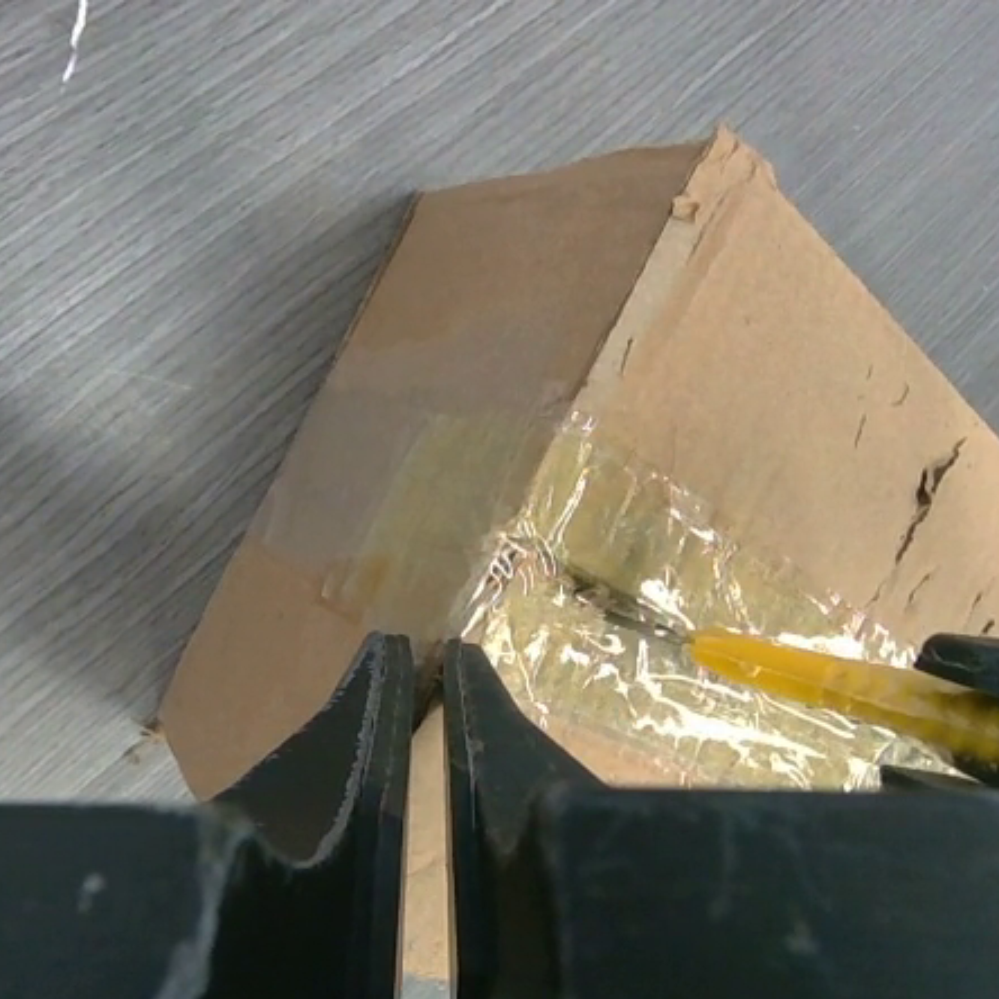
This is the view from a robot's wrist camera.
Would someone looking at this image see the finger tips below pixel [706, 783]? No.
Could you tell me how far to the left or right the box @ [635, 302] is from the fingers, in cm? Should be 3.7 centimeters to the right.
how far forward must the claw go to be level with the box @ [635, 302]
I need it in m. 0.048 meters forward.
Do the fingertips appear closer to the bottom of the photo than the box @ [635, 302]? Yes.
